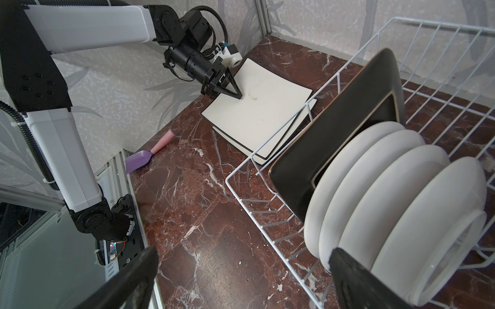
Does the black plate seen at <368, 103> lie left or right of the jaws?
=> Right.
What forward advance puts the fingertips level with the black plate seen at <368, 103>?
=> 13.1 cm.
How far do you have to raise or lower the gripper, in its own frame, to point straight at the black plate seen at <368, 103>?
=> 5.0 cm up.
